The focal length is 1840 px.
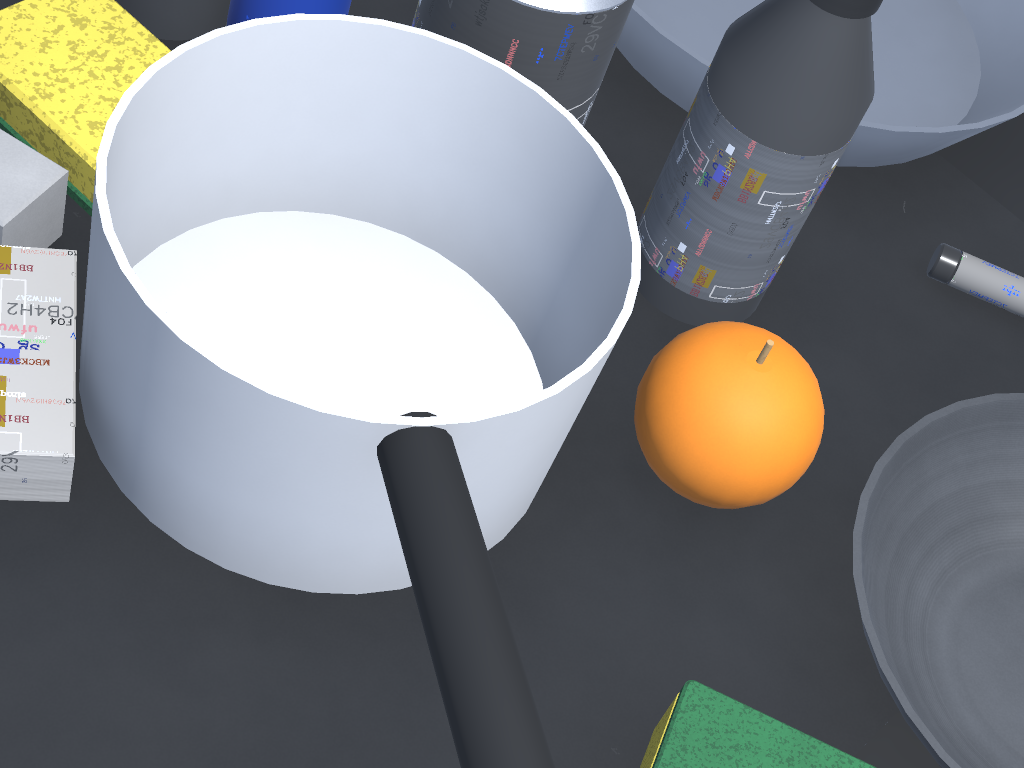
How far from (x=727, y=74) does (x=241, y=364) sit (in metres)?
0.193

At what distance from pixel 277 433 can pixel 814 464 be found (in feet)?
0.768

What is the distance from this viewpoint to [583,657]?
0.597 metres

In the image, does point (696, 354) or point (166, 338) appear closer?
point (166, 338)

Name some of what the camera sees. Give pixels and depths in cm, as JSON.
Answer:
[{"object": "pot", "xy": [361, 292], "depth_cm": 66.3}]

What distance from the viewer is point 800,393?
615mm

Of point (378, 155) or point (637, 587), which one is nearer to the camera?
point (637, 587)

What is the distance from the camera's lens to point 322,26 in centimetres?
61.2

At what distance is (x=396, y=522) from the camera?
1.653ft

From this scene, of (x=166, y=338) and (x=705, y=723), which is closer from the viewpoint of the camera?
(x=166, y=338)

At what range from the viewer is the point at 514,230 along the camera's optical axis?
2.146 ft

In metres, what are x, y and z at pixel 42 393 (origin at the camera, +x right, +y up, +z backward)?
(-0.146, -0.003, -0.573)

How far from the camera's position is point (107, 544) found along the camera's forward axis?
22.71 inches

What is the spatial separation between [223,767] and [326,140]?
230mm

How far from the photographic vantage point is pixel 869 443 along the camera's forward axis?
68.8 centimetres

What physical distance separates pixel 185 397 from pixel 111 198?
8.9 centimetres

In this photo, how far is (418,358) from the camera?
2.136ft

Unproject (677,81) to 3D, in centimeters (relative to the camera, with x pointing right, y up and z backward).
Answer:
(6.8, 12.5, -75.9)
